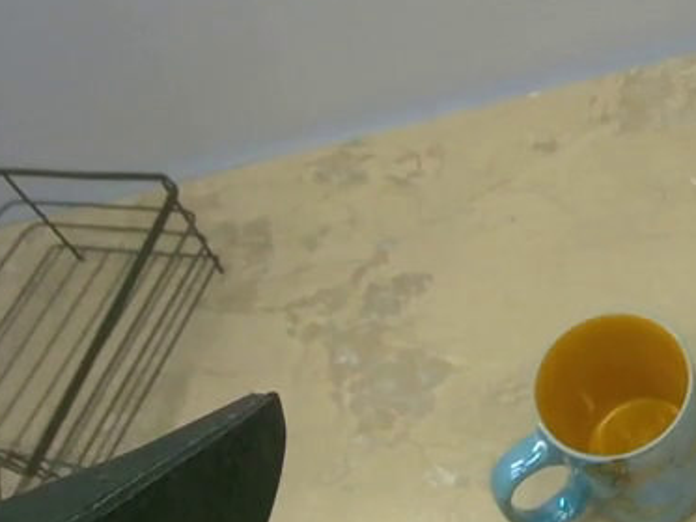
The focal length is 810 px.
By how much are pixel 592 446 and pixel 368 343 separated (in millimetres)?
208

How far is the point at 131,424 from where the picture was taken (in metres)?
0.696

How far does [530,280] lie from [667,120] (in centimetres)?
18.0

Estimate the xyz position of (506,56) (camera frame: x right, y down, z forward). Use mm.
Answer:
(140, -181, 698)

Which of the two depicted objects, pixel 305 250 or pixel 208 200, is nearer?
pixel 305 250

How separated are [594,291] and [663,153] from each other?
13.5cm

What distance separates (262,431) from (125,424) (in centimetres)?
59.6

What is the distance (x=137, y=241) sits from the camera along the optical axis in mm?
836

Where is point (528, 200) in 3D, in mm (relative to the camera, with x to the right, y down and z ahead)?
(147, -49, 643)

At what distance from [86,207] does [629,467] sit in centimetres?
67.7

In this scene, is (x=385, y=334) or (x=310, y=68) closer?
(x=385, y=334)

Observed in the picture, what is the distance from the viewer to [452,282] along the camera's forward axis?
63.1cm

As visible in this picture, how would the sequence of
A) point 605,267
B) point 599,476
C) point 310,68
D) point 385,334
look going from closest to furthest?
point 599,476 → point 605,267 → point 385,334 → point 310,68

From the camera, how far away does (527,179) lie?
2.154 ft

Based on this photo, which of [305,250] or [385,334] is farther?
[305,250]

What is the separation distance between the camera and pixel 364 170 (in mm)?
751

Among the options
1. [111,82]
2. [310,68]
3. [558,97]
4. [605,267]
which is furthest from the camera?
[111,82]

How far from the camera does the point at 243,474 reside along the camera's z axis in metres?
0.131

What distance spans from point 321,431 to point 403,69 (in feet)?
1.061

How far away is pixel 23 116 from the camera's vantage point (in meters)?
0.845

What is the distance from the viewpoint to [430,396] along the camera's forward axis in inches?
23.00

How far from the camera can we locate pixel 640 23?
25.44 inches

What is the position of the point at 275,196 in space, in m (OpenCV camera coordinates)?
(-0.064, -0.061, 0.786)
